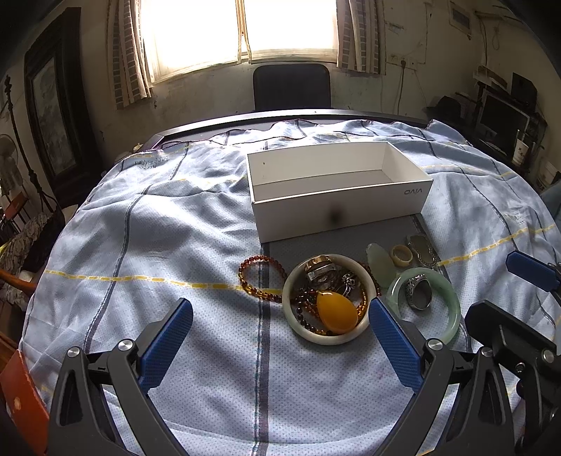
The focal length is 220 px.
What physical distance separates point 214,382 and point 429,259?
0.664 feet

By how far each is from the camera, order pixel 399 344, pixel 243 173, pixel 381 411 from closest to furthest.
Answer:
1. pixel 399 344
2. pixel 381 411
3. pixel 243 173

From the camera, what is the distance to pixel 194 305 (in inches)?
5.96

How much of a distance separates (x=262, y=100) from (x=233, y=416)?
49.86 inches

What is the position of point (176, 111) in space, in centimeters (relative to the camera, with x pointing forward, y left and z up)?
(102.5, 63.6, 77.4)

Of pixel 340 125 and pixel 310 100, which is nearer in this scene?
pixel 340 125

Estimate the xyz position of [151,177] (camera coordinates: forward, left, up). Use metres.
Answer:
(0.324, 0.233, 0.110)

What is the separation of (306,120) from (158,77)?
1.176 m

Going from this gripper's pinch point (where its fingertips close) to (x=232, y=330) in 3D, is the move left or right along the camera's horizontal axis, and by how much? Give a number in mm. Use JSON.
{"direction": "left", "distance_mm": 35}

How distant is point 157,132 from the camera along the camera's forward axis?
1094 mm

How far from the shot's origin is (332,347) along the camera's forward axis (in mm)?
129

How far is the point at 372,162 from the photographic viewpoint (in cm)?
25.8

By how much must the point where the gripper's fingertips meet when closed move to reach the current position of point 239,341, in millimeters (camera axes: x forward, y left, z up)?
(4, 29, -36)

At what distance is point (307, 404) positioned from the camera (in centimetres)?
10.4

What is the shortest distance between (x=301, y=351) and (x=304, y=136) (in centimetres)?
37.4

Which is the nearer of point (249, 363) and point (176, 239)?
point (249, 363)

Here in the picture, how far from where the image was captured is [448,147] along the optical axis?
12.31 inches

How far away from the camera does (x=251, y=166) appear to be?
236mm

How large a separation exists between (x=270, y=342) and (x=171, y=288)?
9.3 cm

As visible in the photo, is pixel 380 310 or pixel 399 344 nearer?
pixel 399 344

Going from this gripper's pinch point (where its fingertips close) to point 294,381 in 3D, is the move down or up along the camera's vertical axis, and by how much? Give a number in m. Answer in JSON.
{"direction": "down", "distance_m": 0.056}

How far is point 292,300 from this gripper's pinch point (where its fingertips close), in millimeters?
21

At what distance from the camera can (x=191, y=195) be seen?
243mm

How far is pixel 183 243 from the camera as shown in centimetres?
18.9

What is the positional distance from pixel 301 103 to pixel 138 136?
105.8cm

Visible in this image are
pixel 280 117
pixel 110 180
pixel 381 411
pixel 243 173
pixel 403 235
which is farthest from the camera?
pixel 280 117

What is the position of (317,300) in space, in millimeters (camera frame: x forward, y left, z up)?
(140, -24, -41)
